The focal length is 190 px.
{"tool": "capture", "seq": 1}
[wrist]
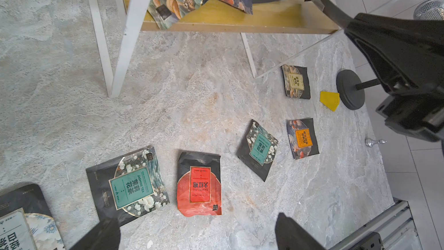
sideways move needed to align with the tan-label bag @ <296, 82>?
0.229 m right

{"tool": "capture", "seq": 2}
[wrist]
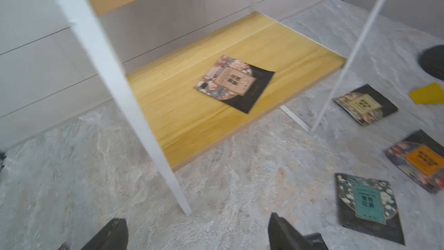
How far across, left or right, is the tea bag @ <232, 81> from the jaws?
0.046 m right

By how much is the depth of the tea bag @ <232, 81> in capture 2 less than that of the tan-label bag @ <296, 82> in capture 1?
0.186 m

